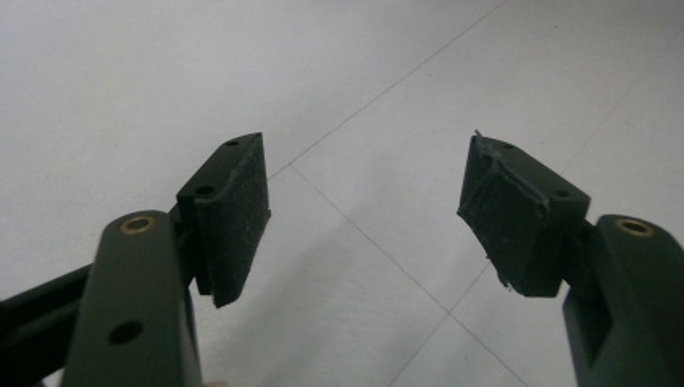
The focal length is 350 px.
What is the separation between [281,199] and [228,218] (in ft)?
0.236

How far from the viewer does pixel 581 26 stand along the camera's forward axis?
0.218 m

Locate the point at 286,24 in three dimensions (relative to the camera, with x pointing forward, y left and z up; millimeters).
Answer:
(210, 33, 102)

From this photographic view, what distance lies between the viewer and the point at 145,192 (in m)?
0.153

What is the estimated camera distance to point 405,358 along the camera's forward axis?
0.410 ft

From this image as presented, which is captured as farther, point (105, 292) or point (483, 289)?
point (483, 289)

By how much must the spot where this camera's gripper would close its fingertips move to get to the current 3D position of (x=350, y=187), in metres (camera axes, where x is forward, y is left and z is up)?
(0.050, 0.001, -0.002)

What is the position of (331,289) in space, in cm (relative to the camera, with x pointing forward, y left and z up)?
(13.6, 0.4, -3.7)

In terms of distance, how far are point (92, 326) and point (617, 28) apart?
0.295 meters

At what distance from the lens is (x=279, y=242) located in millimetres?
145

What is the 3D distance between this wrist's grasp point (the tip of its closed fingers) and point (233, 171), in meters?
0.038

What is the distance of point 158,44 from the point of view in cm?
19.8

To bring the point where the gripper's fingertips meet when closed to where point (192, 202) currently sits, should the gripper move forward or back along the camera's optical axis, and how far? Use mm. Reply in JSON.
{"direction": "back", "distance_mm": 29}

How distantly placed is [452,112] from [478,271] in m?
0.084

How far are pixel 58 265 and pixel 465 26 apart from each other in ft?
0.789

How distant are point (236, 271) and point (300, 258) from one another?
55 millimetres

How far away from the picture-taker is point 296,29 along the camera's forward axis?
20.8 centimetres

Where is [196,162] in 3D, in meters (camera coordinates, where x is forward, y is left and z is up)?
(0.162, 0.067, 0.015)

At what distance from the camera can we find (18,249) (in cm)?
13.8

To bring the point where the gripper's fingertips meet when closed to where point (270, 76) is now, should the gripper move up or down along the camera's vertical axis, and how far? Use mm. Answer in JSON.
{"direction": "up", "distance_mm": 59}

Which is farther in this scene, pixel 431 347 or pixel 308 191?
pixel 308 191

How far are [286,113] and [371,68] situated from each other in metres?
0.056

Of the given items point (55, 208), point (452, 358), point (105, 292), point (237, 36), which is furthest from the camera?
point (237, 36)

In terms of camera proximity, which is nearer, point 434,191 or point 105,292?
point 105,292

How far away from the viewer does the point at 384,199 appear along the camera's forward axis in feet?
0.512

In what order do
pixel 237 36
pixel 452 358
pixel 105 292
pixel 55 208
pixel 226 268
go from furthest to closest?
pixel 237 36 > pixel 55 208 > pixel 452 358 > pixel 226 268 > pixel 105 292

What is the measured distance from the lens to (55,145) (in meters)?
0.163
